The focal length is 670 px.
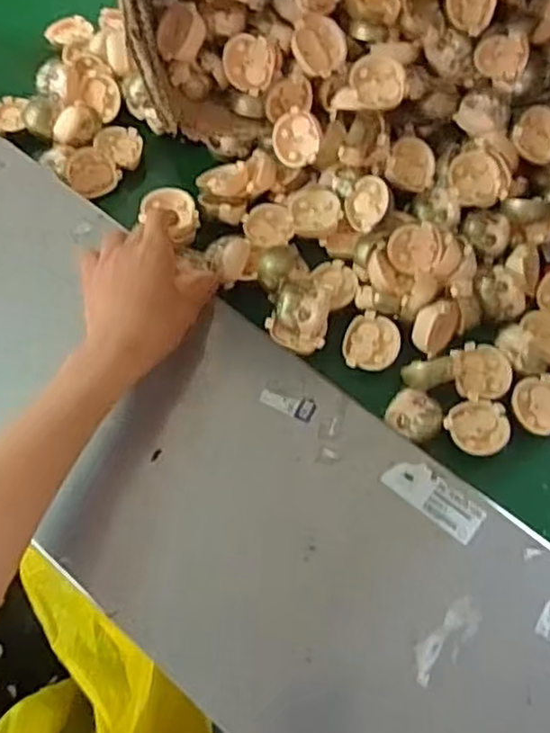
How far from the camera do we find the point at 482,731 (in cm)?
43.2

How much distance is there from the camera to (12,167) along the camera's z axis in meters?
0.656

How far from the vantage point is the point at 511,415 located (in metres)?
0.544

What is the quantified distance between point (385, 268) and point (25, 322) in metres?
0.317

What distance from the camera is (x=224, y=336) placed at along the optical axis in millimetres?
570

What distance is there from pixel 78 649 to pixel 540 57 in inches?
27.44

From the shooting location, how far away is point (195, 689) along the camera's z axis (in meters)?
0.451

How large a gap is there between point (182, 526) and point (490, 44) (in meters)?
0.487

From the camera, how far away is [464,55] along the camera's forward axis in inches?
23.63

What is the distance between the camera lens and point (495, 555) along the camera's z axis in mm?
484

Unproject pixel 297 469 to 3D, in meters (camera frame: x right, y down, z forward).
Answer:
(0.020, 0.077, 0.515)

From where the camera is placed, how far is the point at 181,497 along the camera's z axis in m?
0.512

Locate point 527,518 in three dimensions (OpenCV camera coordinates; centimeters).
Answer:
(20.5, 12.0, 52.7)

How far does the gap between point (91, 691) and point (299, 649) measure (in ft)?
0.784

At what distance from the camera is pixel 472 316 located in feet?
1.857

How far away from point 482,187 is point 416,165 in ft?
0.218

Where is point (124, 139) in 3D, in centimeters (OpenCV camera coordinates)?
(-15.0, -23.5, 69.5)
